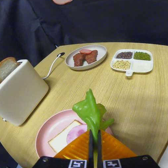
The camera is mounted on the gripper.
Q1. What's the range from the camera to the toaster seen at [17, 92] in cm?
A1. 30.1 centimetres.

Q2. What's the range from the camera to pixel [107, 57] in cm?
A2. 48.0 centimetres.

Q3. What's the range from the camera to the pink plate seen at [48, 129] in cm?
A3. 27.3 centimetres.

